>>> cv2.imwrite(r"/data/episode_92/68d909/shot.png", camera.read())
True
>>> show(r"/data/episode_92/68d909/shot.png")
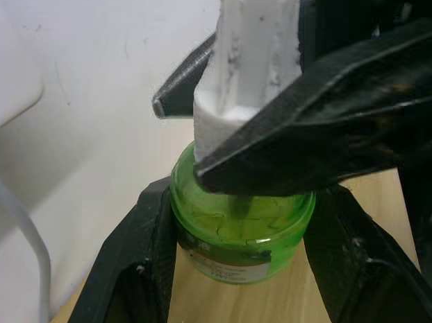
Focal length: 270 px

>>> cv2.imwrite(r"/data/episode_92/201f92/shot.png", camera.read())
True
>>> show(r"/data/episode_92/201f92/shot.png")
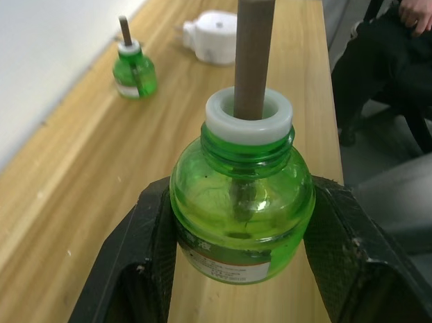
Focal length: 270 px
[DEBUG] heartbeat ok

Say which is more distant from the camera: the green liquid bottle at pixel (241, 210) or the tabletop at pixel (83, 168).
The tabletop
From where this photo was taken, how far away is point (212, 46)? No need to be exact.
32 centimeters
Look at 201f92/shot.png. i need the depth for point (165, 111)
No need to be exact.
28 centimeters
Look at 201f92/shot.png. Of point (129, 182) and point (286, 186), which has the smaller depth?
Point (286, 186)
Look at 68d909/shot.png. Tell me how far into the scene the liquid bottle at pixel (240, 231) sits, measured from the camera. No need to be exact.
7 centimeters
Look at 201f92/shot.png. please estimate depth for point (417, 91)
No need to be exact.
83 centimeters
